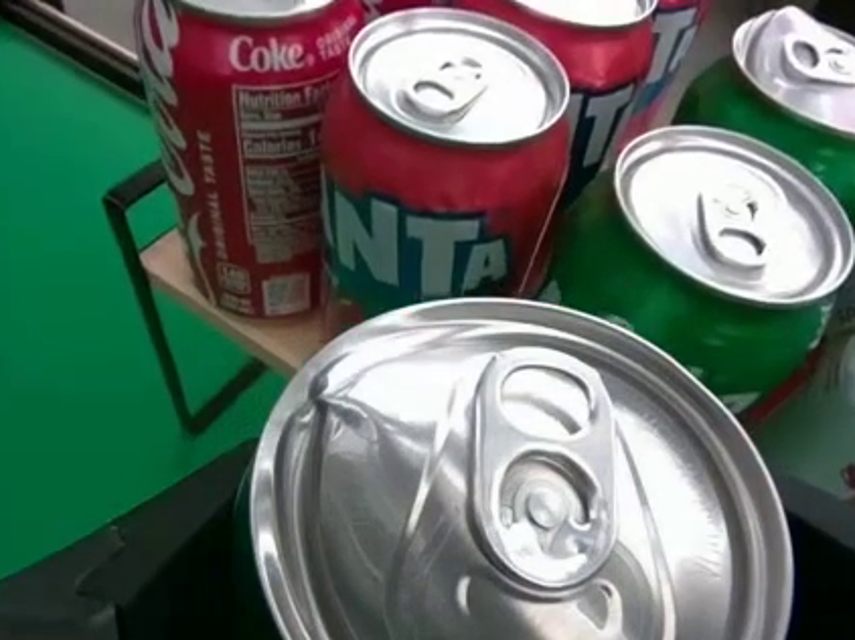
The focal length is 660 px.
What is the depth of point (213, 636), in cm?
7.8
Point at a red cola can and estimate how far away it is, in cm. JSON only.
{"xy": [240, 61], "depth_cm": 16.7}
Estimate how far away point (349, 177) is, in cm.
15.9
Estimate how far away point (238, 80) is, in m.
0.169
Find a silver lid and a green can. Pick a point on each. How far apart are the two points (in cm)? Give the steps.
Silver lid: pixel (523, 549), depth: about 6.7 cm
Green can: pixel (704, 254), depth: about 13.2 cm
Gap across the image: about 6.1 cm
Depth gap = 13.2 - 6.7 = 6.5 cm
Total distance = sqrt(gap across the image^2 + depth gap^2) = sqrt(6.1^2 + 6.5^2) = 8.9 cm
